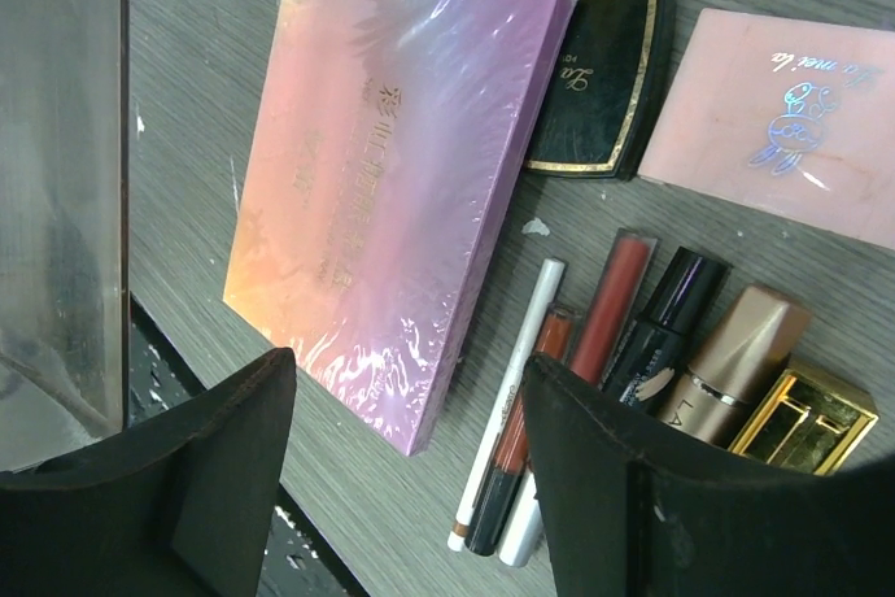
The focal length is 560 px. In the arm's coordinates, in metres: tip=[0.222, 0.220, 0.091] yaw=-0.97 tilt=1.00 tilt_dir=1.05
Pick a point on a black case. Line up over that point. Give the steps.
Black case: pixel (603, 97)
Going straight down, the gripper lands at: (525, 337)
Gap right in the image ~ 0.036 m
Gap up in the image ~ 0.079 m
Image right, in the arm's axes = (cos(yaw), sin(yaw)) = (cos(-0.97), sin(-0.97)) = (0.565, -0.825)
Image up, in the arm's axes = (-sin(yaw), cos(yaw)) = (0.825, 0.565)
Move = gap right * image right + gap up * image up = 0.036 * (0.565, -0.825) + 0.079 * (0.825, 0.565) = (0.086, 0.015) m
Target = tip + move = (0.222, 0.220) + (0.086, 0.015) = (0.308, 0.235) m
Length of the move = sqrt(0.086**2 + 0.015**2) = 0.087 m
Lined up before moving (within 0.02 m)? 0.087 >= 0.02, so no
